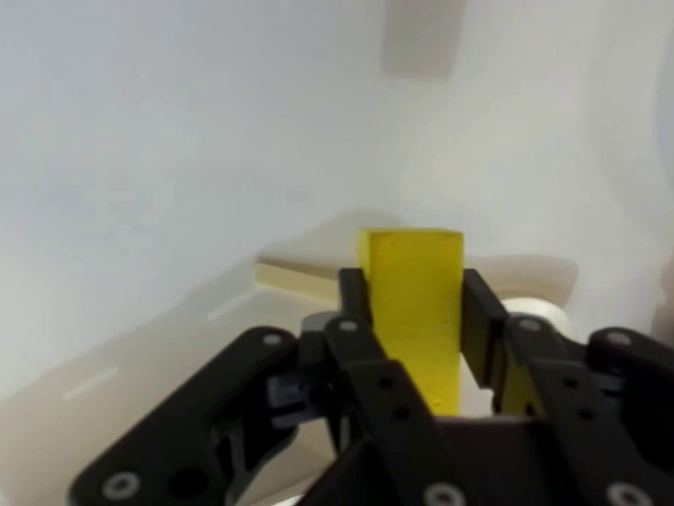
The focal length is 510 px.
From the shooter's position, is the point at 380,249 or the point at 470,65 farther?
the point at 470,65

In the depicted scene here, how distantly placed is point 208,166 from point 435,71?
0.103 m

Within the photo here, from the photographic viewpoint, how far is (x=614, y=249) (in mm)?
236

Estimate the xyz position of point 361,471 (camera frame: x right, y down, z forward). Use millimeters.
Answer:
(4, 35, 84)

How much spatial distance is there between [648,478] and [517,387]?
0.039 metres

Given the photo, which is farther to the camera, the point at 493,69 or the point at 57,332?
the point at 57,332

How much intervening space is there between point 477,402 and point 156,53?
215mm

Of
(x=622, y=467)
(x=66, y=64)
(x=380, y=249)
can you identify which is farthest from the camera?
(x=66, y=64)

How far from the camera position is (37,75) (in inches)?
8.23

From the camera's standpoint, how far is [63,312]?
23.5 centimetres

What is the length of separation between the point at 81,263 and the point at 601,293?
23.7 cm

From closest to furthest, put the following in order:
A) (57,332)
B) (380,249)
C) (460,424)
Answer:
(460,424), (380,249), (57,332)

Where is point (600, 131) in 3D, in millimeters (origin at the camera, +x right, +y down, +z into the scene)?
(110, -51, 223)

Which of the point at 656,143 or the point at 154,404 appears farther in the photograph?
the point at 154,404

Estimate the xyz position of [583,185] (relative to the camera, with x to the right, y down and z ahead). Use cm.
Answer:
(10.6, -2.9, 22.8)

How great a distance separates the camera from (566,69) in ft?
0.707

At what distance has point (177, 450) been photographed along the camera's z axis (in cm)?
8.5

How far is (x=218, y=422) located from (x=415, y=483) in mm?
38

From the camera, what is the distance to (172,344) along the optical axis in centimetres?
24.0

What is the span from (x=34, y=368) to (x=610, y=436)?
0.248 meters

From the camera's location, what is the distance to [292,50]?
21.0 centimetres

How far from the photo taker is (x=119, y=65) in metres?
0.209

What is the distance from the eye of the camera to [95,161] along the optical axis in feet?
0.716
